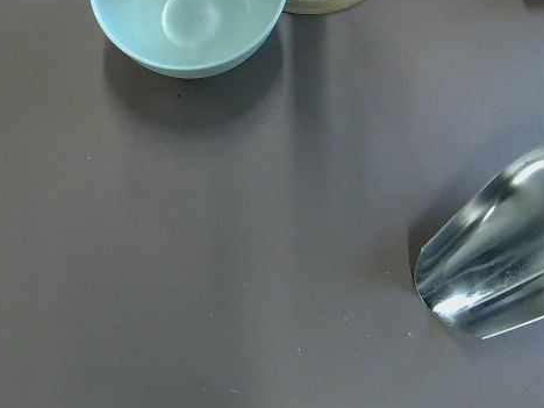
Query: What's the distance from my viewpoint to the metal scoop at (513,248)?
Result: 36.2 centimetres.
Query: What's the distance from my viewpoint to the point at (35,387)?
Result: 36.0 centimetres.
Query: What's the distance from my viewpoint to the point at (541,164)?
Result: 36.1 centimetres.
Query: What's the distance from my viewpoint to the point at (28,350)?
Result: 36.4 centimetres.
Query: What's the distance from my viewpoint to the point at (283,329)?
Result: 37.2 centimetres.
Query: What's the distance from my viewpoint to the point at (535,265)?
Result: 36.1 centimetres.
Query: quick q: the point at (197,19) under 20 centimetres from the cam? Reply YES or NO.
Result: NO.
